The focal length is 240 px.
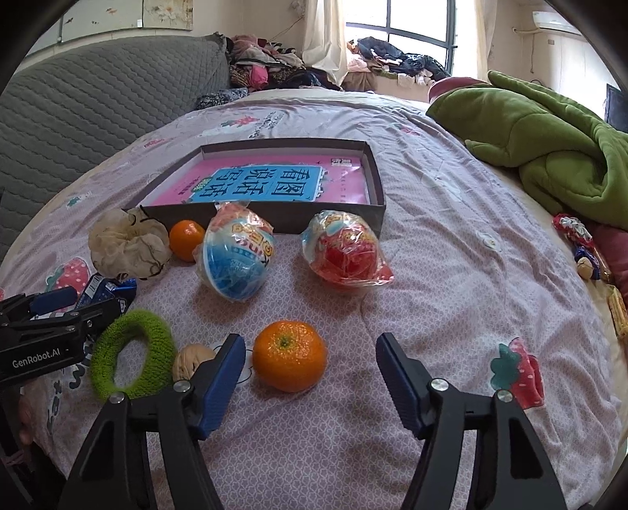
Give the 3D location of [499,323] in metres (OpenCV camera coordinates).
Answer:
(0.142, 0.037, 0.139)

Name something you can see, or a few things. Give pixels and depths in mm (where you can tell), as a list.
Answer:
- dark box (373, 188)
- green ring (132, 353)
- grey quilted headboard (98, 102)
- red toy egg (344, 251): 140 mm
- green blanket (550, 149)
- blue toy egg (236, 255): 136 mm

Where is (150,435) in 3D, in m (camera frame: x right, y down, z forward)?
(-0.097, 0.097, 0.096)

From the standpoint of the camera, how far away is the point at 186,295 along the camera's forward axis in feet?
0.532

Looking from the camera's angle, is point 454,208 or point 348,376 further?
point 454,208

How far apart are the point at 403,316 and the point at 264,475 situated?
13.2cm

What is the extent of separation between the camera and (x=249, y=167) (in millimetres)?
334

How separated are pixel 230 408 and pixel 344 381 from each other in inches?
2.69

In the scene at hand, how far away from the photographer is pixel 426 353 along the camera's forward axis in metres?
0.134

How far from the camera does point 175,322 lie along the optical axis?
0.148 meters

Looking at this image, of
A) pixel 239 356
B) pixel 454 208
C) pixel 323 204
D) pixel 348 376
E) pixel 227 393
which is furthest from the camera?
pixel 454 208

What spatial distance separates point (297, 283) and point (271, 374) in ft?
0.248

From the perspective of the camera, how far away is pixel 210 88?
1.090 m

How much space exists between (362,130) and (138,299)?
54.7 centimetres

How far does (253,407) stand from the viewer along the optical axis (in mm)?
119

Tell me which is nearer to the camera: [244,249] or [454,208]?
[244,249]

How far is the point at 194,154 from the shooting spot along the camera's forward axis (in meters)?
0.356

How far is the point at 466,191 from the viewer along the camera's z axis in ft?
0.975
